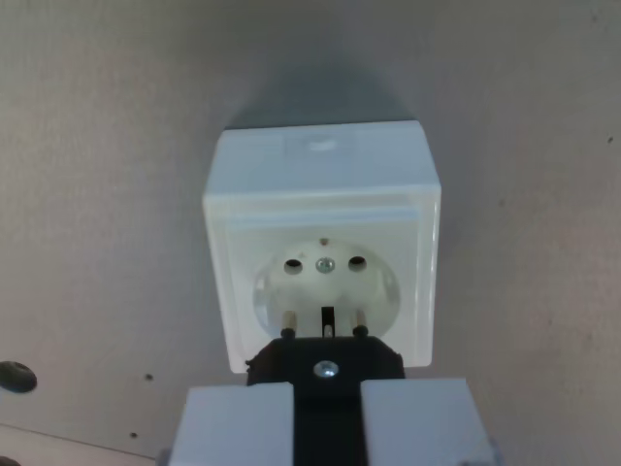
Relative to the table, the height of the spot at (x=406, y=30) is 0.000 m.
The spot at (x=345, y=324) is 0.037 m above the table.
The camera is 0.178 m above the table.
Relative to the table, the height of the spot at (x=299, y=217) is 0.049 m.
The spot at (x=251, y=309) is 0.049 m above the table.
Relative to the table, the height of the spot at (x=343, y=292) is 0.034 m.
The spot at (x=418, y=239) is 0.048 m above the table.
